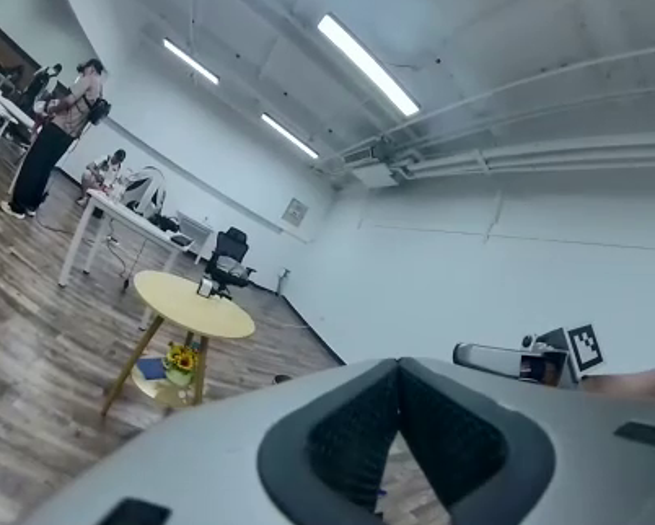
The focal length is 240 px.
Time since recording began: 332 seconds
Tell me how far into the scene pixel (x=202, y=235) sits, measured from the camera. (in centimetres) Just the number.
555
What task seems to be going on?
Unclear, perhaps moving a hand-held gripper around a room
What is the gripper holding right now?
The gripper doesn't appear to be holding anything.
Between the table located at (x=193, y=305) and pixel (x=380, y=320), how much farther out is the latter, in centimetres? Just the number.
207
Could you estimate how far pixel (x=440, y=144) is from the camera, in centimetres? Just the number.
322
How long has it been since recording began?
It has been 332 seconds since recording began.
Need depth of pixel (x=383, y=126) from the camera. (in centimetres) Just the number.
341
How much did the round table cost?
The photo doesn't show what the round table cost, so I can't tell.
